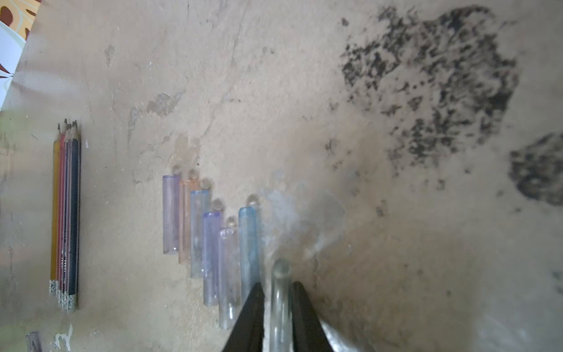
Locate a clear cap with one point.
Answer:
(279,308)

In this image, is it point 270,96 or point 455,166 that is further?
point 270,96

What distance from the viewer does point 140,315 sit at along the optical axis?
160mm

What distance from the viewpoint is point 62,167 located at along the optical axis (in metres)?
0.218

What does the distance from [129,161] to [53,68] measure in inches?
8.07

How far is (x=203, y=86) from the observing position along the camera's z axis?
0.415ft

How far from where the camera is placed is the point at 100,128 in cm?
18.9

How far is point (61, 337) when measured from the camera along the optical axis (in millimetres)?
240

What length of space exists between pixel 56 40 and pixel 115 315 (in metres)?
0.299

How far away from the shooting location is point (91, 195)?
0.652ft

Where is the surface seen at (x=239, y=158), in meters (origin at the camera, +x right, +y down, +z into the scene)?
(-0.023, -0.009, 0.114)

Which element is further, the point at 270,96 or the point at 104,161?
the point at 104,161

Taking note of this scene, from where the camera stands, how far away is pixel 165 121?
144mm

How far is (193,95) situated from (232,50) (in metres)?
0.036

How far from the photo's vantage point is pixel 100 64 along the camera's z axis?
0.190 m

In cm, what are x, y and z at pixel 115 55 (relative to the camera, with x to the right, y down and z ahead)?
(-14.3, -9.7, 17.6)

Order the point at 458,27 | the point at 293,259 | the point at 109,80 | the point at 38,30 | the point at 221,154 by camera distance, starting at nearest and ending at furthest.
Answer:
the point at 458,27 < the point at 293,259 < the point at 221,154 < the point at 109,80 < the point at 38,30

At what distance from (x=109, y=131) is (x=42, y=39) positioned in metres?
0.224
